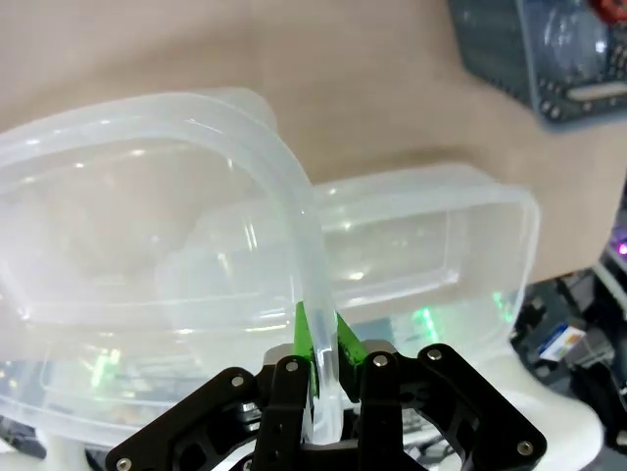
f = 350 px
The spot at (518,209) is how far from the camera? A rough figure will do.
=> 267 mm
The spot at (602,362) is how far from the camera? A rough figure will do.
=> 2005 mm
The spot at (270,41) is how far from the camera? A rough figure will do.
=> 263 mm
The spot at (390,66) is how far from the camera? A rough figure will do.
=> 280 mm
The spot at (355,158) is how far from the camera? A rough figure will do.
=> 329 mm
